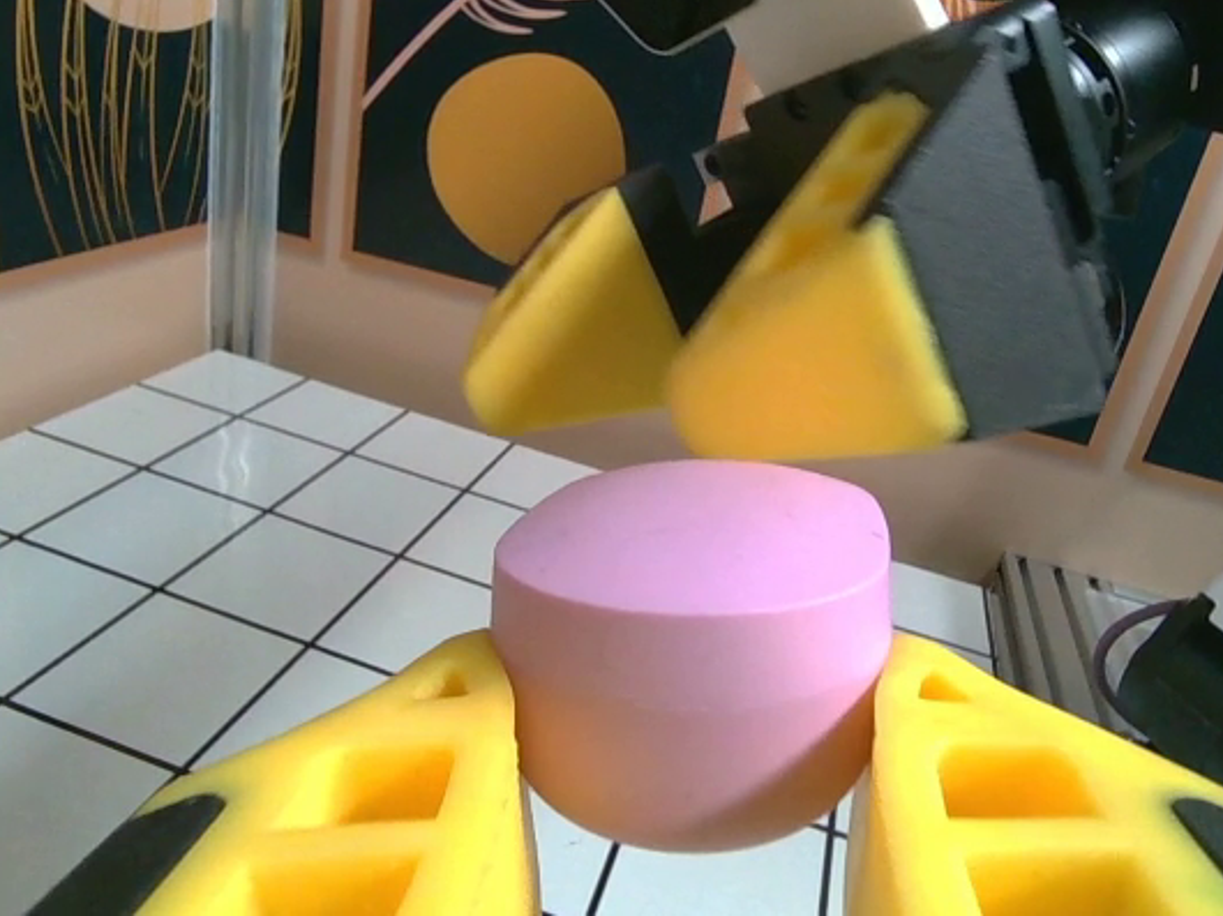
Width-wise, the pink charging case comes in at 0.034 metres.
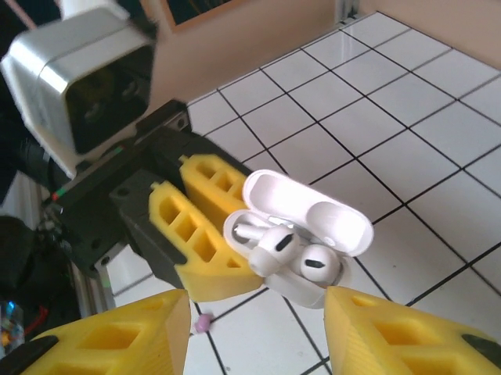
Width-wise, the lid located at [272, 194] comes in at 0.017 metres.
